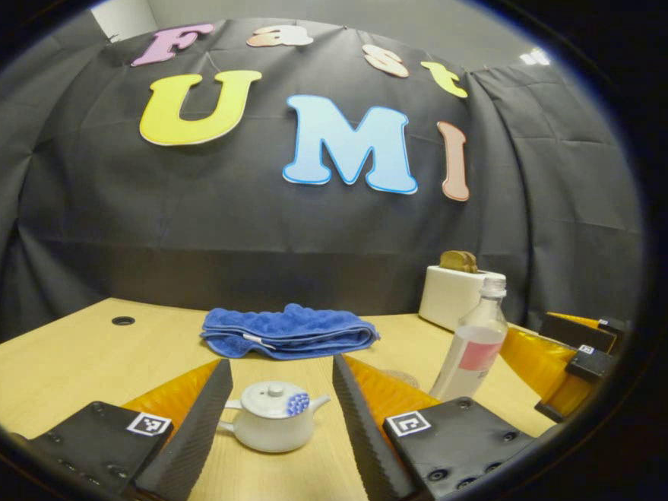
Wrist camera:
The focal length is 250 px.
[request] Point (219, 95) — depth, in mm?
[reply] 512 millimeters.
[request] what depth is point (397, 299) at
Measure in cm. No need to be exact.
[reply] 68 centimeters.
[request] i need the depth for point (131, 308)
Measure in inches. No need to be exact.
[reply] About 18 inches from the camera.
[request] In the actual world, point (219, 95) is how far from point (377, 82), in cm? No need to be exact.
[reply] roughly 53 centimeters
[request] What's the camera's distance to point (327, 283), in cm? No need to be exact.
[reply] It's 62 centimeters away.
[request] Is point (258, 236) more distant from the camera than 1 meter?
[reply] Nope.
